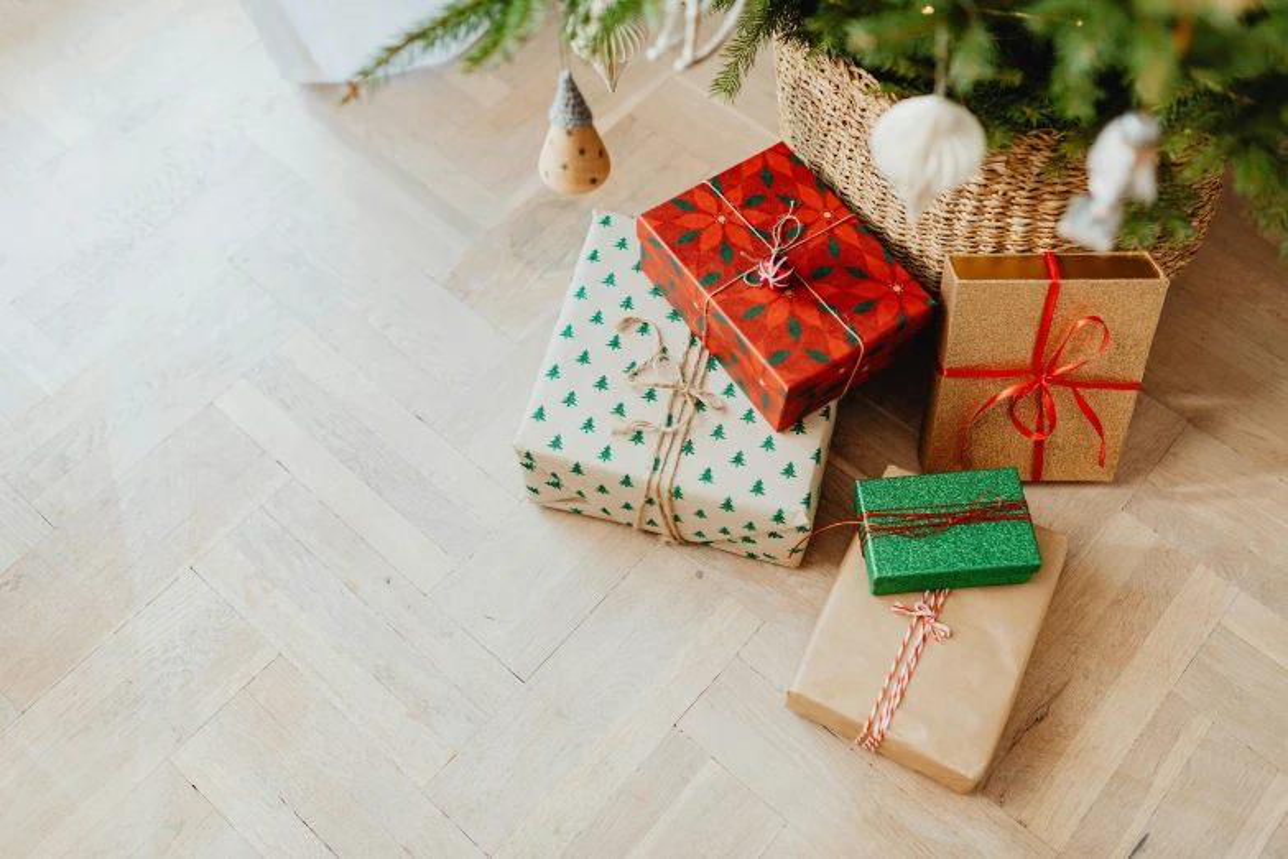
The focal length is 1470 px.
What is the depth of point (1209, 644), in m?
1.28
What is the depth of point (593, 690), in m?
1.29
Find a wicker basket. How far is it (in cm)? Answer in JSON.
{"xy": [959, 214], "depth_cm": 120.1}
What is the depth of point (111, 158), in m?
1.56
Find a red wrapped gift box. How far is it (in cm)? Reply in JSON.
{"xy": [782, 282], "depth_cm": 122.6}
